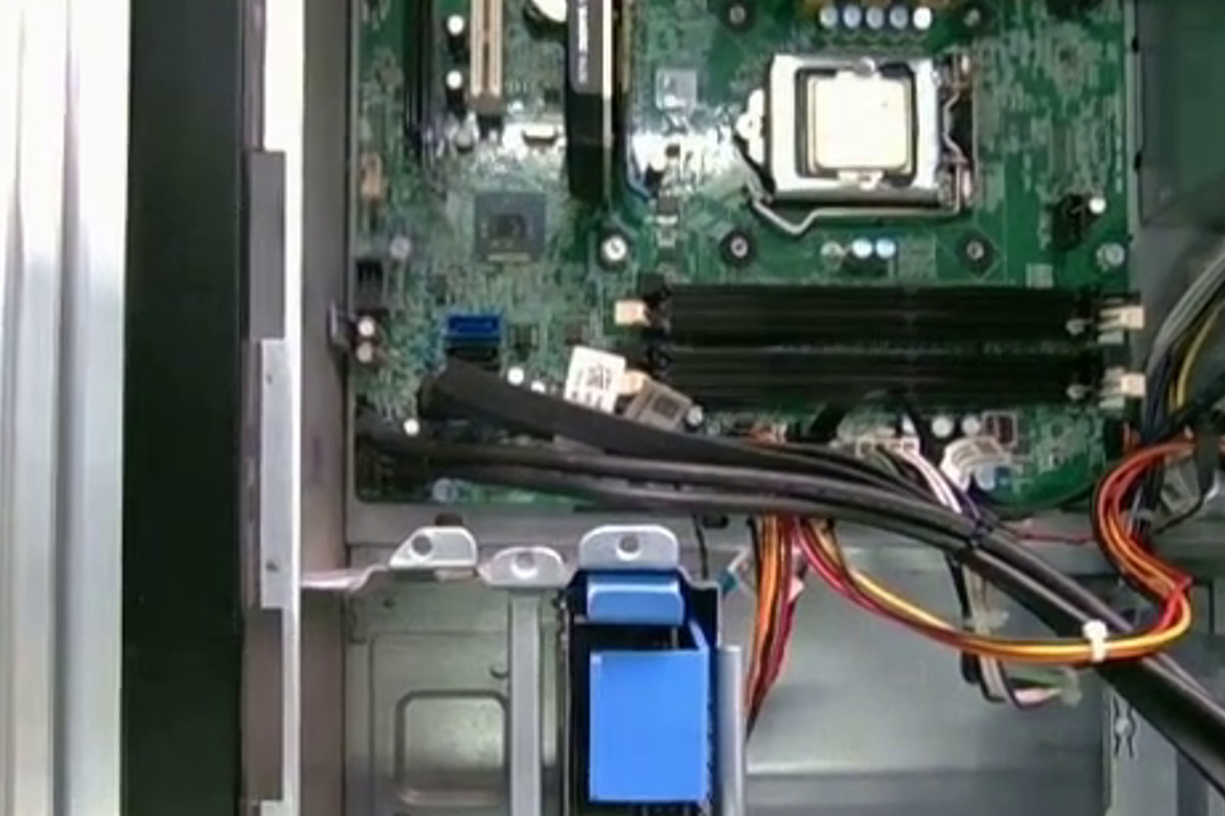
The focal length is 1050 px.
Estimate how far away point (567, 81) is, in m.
0.259
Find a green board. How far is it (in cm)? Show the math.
Pixel: (705, 25)
Edge pixels: (357, 150), (1128, 150)
Size in pixels = 1128 - 357 = 771 px
Actual size ≈ 24.2 cm
Distance = focal length × actual size / size in pixels = 1050 × 24.2 / 771 = 33.0 cm
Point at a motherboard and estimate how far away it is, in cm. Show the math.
Pixel: (729, 158)
Edge pixels: (353, 175), (1131, 194)
Size in pixels = √((1131 - 353)² + (194 - 175)²) = 778 px
Actual size ≈ 24.4 cm
Distance = focal length × actual size / size in pixels = 1050 × 24.4 / 778 = 32.9 cm
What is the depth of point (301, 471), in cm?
17.5
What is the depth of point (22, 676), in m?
0.337
